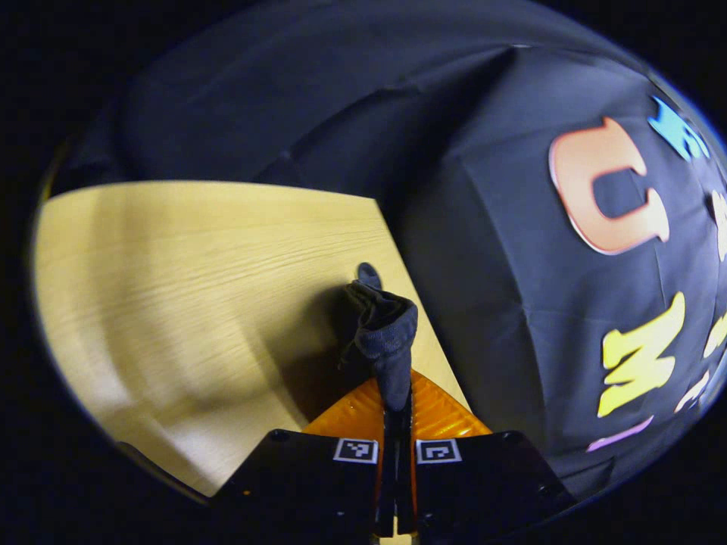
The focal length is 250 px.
Question: Is pixel (491, 355) more than 200 mm from where the picture was taken? (yes/no)
Answer: yes

Question: Tell me the distance from the viewpoint to pixel (350, 436).
Answer: 73 mm

Question: Kindly provide the distance between pixel (350, 436) and pixel (347, 224).
Answer: 292 mm

